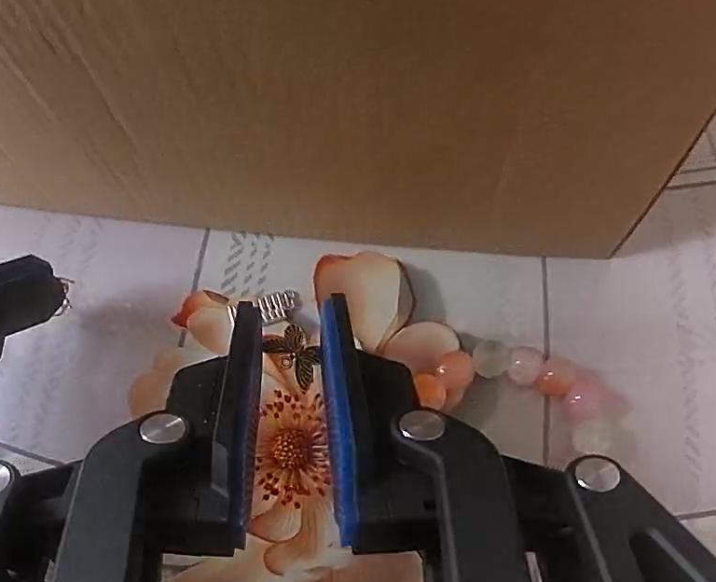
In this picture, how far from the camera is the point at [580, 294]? About 157 mm.
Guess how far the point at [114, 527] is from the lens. About 63 mm.
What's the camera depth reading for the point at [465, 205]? About 137 mm.
